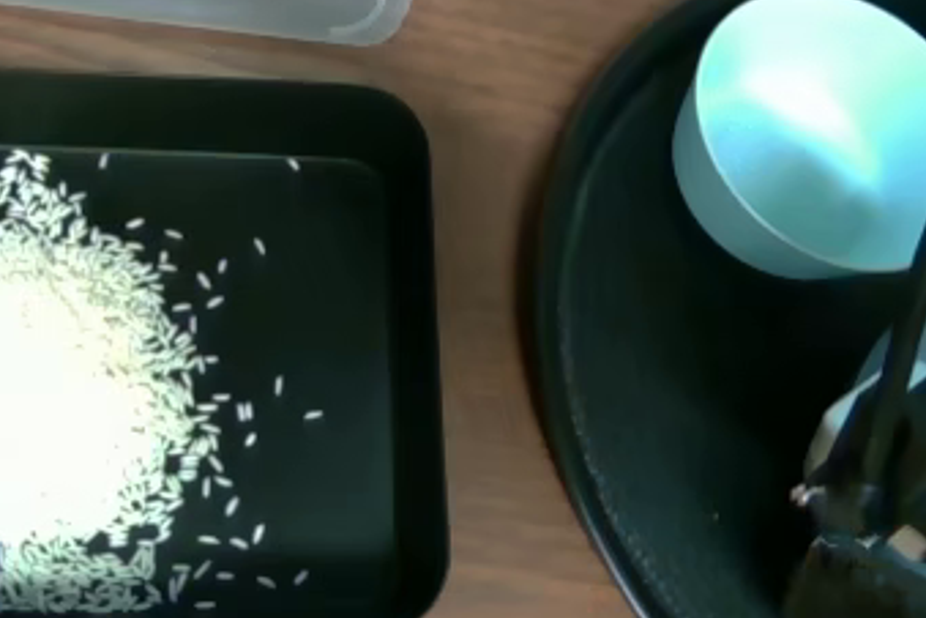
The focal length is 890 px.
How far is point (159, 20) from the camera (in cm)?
36.2
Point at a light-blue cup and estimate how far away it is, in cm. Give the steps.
Pixel: (826, 121)
Endpoints: (753, 267), (876, 10)
Apparent span = √((876 - 753)² + (267 - 10)²) = 285 px
Actual span ≈ 11.7 cm
Distance = focal length × actual span / apparent span = 890 × 11.7 / 285 = 36.5 cm
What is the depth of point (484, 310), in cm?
34.4
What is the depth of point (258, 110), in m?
0.328
